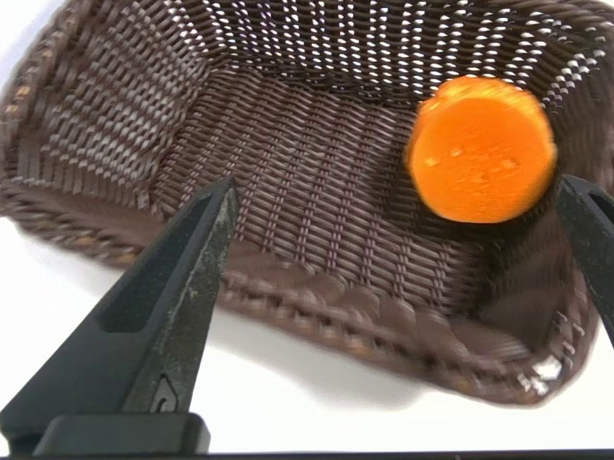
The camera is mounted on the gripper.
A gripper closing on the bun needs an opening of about 7.8 centimeters.
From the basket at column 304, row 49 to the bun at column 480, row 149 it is 14.4 centimeters.
